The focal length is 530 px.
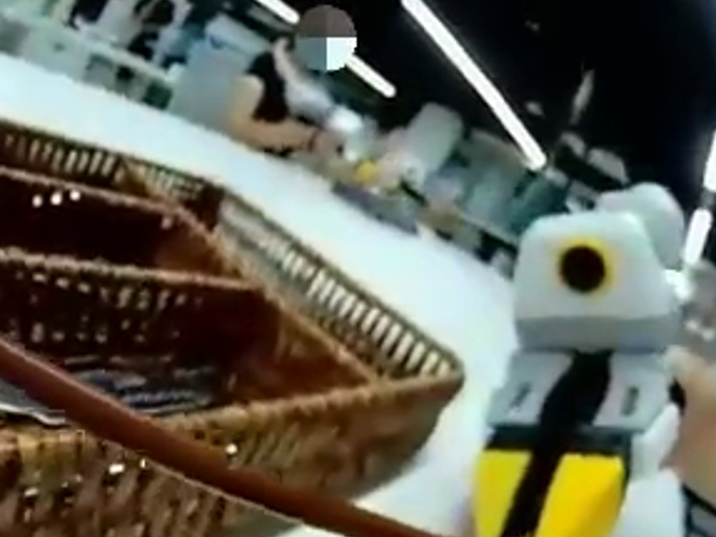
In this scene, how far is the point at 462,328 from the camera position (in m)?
0.68

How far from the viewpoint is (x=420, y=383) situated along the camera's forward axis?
22.2 cm

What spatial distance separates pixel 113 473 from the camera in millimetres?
98

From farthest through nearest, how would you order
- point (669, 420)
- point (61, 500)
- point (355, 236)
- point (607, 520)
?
1. point (355, 236)
2. point (669, 420)
3. point (607, 520)
4. point (61, 500)

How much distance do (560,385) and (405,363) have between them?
0.361ft

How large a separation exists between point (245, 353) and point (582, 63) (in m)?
4.29

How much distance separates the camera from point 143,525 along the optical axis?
11.3cm

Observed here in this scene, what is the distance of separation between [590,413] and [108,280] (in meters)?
0.19

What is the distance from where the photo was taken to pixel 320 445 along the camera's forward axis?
17.0 centimetres

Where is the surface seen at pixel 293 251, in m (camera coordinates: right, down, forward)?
(-0.045, -0.012, 0.362)

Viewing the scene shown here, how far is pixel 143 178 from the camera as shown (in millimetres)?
310

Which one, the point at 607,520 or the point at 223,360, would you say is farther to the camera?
the point at 223,360

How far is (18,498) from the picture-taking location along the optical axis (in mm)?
78

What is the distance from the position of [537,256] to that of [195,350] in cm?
15.9

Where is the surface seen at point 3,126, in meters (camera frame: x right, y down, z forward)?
(-0.210, -0.088, 0.251)

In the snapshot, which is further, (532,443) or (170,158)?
(170,158)

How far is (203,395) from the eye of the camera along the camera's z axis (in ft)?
0.69

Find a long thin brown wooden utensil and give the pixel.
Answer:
(36, 373)
